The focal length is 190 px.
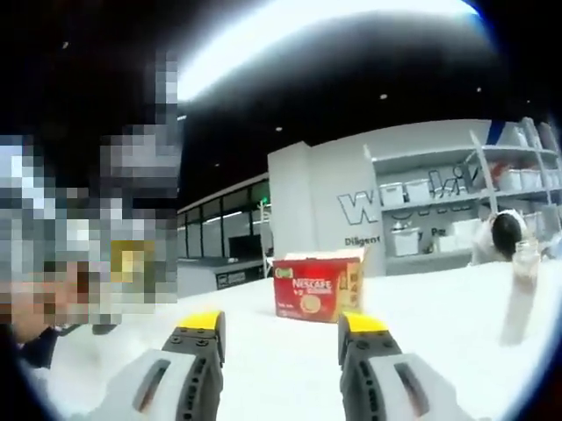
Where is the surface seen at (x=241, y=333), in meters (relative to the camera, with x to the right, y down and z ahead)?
(-0.097, 0.259, 0.389)

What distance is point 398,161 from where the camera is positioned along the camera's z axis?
1.780m

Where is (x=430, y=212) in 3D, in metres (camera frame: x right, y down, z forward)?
(1.985, -0.186, 1.881)

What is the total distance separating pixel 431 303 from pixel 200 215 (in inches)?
207.52

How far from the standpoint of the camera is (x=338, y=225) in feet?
8.692

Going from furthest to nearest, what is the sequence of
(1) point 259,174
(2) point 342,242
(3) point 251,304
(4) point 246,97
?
(1) point 259,174 → (2) point 342,242 → (4) point 246,97 → (3) point 251,304

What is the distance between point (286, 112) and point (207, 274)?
2.346 m

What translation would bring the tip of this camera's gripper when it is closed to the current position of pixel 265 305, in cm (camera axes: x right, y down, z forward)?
(-6.6, 22.4, 48.7)

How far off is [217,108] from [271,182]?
1.545 metres

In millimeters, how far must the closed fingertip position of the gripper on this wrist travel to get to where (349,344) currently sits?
61

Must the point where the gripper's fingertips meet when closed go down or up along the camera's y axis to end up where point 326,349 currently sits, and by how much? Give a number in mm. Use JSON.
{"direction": "down", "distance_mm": 180}

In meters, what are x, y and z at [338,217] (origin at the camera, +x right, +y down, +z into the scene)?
(0.844, -0.128, 2.652)

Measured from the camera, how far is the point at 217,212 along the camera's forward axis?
4.704 metres

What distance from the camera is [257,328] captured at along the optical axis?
422 millimetres

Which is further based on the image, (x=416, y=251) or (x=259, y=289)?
(x=416, y=251)

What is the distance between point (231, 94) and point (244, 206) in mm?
2859

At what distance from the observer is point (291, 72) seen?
1.413 metres

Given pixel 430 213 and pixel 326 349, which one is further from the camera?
pixel 430 213

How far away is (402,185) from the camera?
5.596 ft

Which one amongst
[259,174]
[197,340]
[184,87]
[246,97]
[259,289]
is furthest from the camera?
[259,174]

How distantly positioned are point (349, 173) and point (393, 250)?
135.5cm

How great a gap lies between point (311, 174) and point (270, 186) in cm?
70.5

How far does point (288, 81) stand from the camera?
1535mm

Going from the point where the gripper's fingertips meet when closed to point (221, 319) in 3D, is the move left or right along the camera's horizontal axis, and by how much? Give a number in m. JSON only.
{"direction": "left", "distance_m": 0.048}

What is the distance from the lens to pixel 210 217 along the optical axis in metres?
4.842

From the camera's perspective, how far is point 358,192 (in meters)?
2.489

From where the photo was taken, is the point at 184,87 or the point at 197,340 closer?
the point at 197,340
